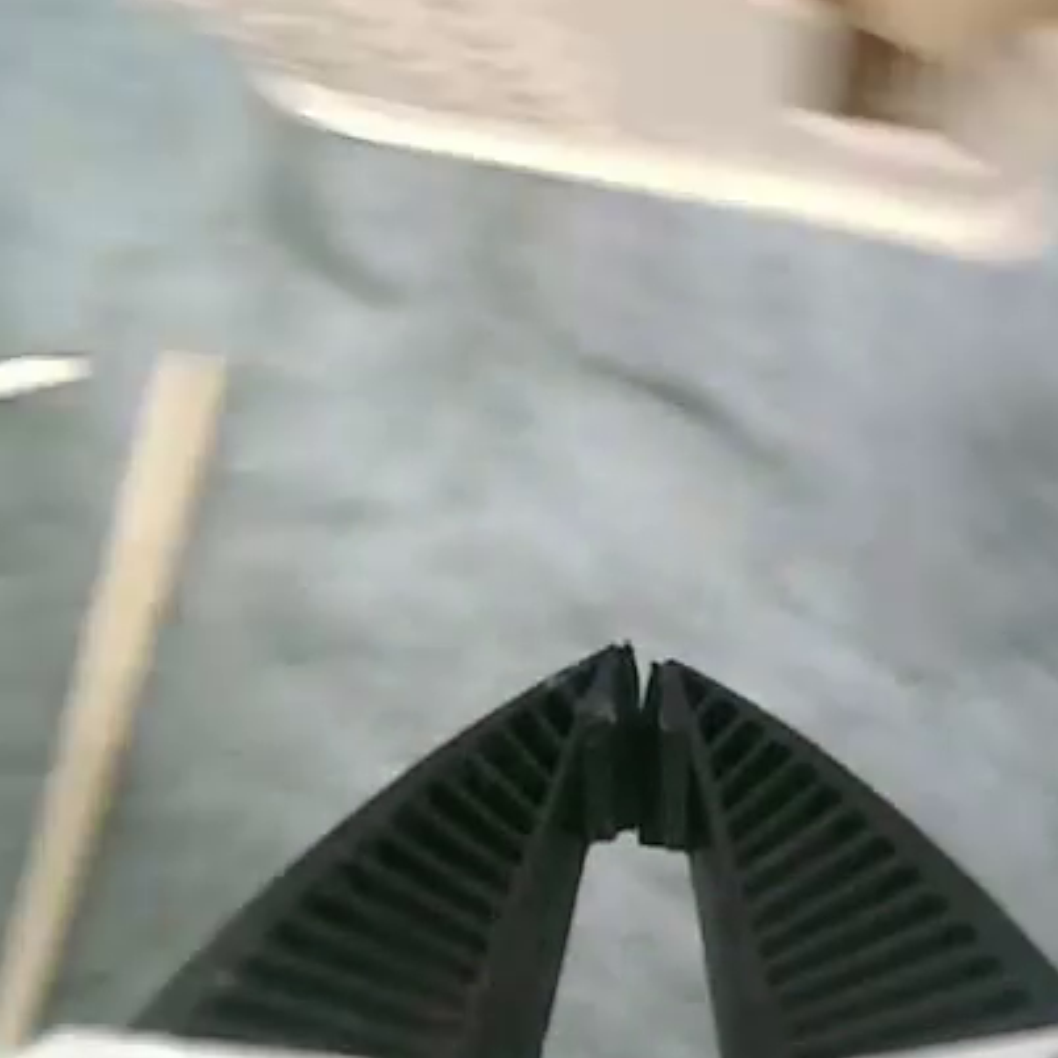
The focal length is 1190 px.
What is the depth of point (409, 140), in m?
0.219
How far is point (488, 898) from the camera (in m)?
0.093
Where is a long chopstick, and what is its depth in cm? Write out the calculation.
Position in the image: (114, 630)
Opposite edges: (68, 698), (134, 715)
Size in the image = √((134 − 68)² + (715 − 698)²) = 68 px
Actual size ≈ 1.3 cm
Depth = focal length × actual size ÷ size in the image = 1190 × 1.3 ÷ 68 = 22.8 cm
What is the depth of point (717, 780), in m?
0.108
